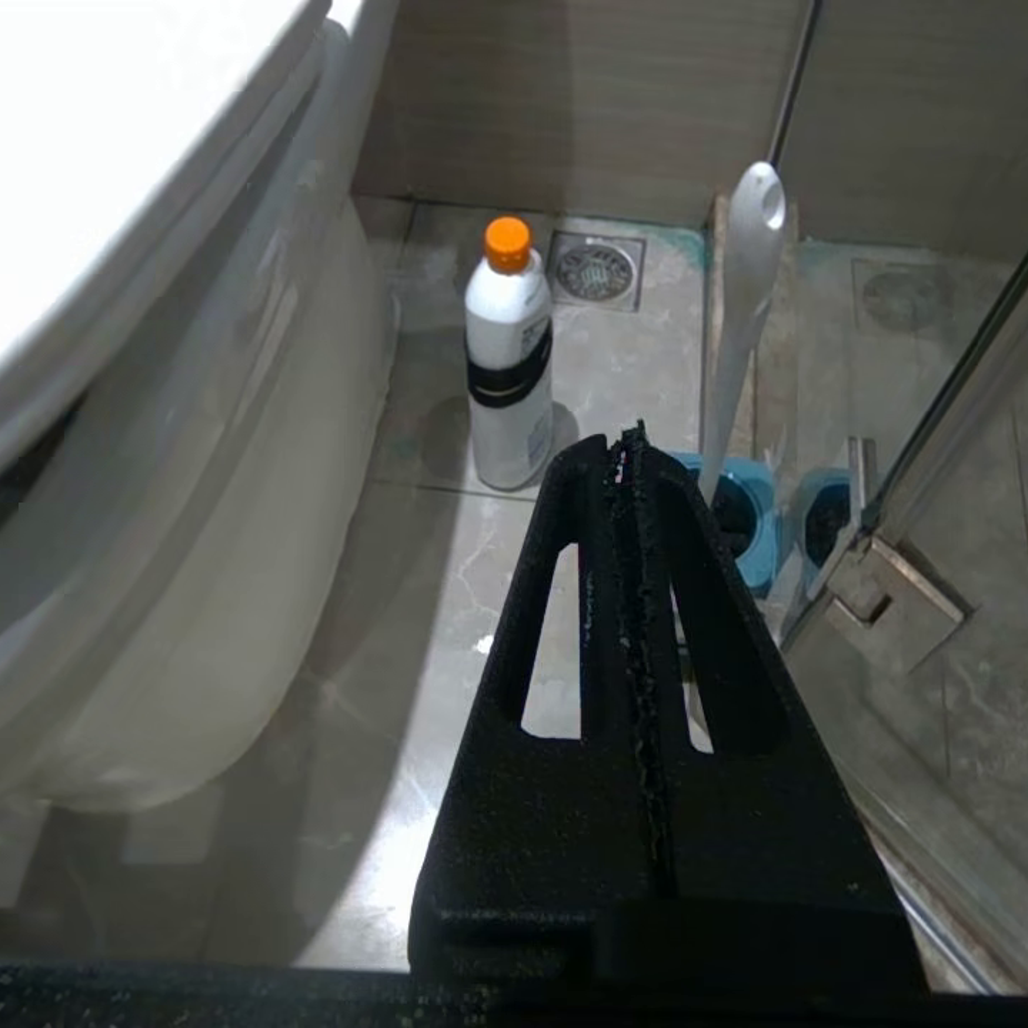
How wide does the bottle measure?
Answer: about 0.066 meters
